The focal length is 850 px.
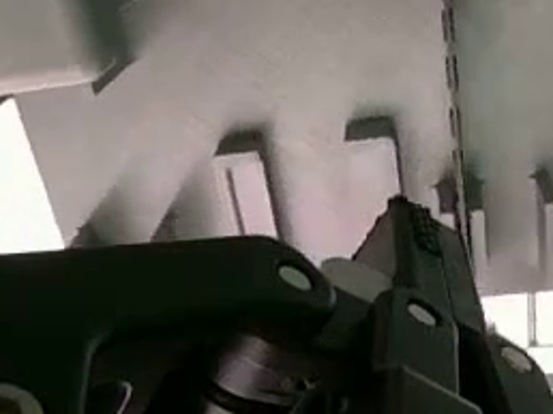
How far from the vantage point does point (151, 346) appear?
0.326ft

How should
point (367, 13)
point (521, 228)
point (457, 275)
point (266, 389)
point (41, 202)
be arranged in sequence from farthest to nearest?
1. point (41, 202)
2. point (521, 228)
3. point (367, 13)
4. point (457, 275)
5. point (266, 389)

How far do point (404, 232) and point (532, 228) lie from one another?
0.572 feet

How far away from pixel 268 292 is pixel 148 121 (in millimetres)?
214

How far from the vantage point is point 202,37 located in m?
0.301

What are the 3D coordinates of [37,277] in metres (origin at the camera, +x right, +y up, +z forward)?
(-0.026, -0.008, 0.096)

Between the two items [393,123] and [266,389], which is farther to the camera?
[393,123]

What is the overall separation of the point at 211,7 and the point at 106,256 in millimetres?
205

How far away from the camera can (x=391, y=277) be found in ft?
0.471

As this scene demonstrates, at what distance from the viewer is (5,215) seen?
0.349 m

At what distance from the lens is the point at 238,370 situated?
11.1cm

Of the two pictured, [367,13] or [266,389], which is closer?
[266,389]

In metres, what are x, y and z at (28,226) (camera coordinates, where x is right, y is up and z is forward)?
(-0.098, -0.009, 0.349)

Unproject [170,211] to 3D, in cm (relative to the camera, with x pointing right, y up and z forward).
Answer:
(-4.0, -0.3, 33.1)

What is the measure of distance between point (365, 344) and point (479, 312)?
0.100 ft

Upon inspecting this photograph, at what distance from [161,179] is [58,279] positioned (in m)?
0.230

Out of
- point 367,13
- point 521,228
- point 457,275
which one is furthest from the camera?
point 521,228

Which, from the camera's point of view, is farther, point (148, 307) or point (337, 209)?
point (337, 209)

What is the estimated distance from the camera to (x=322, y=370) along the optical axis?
0.368 feet

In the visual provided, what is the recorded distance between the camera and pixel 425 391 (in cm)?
9.9

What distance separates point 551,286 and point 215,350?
8.52 inches

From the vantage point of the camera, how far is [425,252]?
15.0 cm

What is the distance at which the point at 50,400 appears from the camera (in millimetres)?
80
